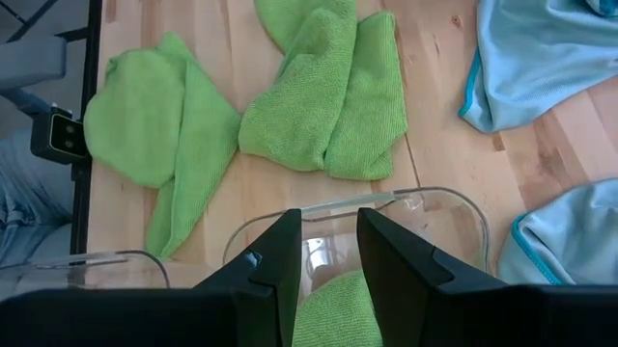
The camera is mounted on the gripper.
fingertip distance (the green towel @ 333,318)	0.147 m
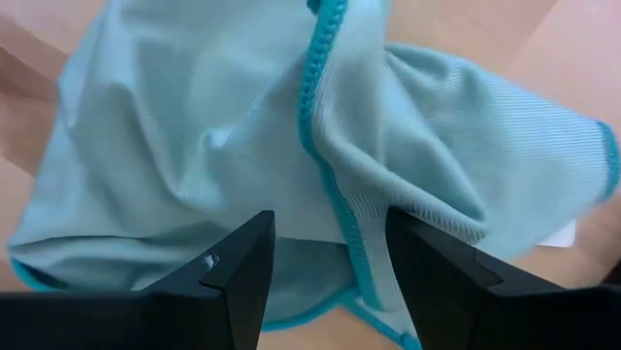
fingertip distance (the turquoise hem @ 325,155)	0.028 m
